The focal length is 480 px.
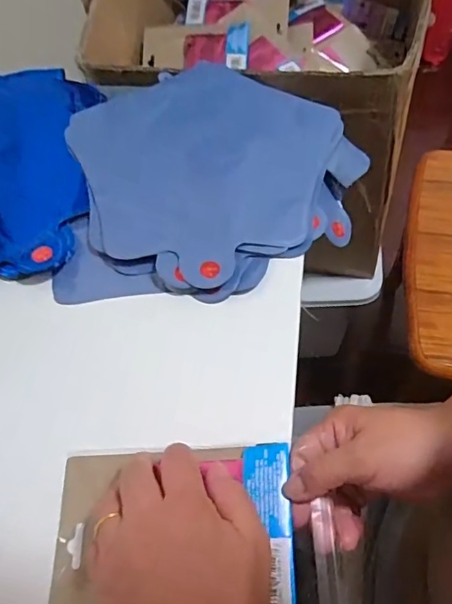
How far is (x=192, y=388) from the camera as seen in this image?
440mm

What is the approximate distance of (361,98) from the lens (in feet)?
1.739

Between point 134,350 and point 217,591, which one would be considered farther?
point 134,350

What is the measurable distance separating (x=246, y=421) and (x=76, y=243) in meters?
0.208

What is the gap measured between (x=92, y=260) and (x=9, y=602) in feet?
0.822

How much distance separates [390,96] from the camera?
0.527 m

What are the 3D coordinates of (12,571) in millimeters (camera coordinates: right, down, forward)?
(-144, 187, 330)

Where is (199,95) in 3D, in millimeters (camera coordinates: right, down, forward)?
(-20, -192, 496)

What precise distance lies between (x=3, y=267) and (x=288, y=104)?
29.0 cm

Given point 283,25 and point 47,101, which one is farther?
point 283,25

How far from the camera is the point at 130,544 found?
0.764 ft

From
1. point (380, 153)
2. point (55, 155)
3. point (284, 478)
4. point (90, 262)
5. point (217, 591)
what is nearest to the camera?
point (217, 591)

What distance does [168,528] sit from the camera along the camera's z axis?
0.768 feet

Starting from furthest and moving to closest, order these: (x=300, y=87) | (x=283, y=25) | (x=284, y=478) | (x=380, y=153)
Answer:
(x=283, y=25)
(x=380, y=153)
(x=300, y=87)
(x=284, y=478)

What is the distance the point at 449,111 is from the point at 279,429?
5.328 ft

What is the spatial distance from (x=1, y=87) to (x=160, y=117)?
16.8 centimetres

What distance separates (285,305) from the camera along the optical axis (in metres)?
0.438

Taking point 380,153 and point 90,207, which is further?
point 380,153

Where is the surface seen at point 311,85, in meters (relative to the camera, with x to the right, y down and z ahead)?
(0.093, -0.219, 0.525)

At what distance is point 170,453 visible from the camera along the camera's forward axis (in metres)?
0.283

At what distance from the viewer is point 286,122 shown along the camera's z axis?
46.8 centimetres

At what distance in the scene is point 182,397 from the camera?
1.434 feet

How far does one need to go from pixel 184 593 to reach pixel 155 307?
0.864 feet
